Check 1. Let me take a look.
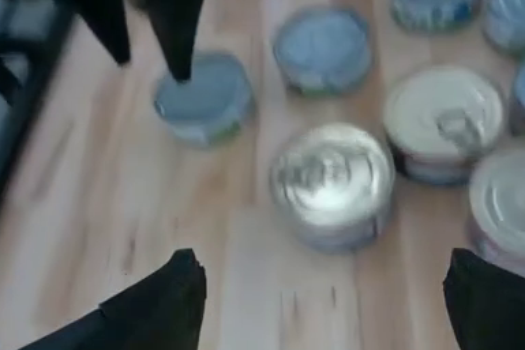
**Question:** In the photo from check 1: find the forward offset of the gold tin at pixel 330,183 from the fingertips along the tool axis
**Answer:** 189 mm

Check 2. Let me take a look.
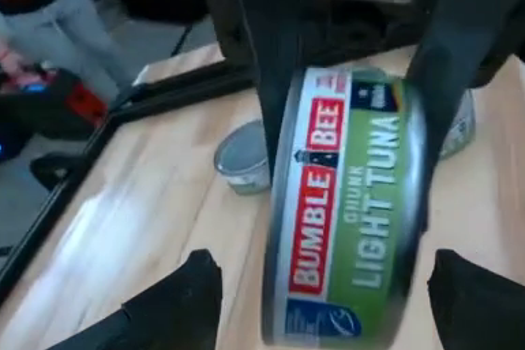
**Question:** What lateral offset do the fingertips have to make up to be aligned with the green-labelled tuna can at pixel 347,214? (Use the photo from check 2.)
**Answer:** 5 mm to the right

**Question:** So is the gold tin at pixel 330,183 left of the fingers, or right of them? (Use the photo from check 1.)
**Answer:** right

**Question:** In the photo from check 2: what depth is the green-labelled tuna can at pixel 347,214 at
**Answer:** 106 mm

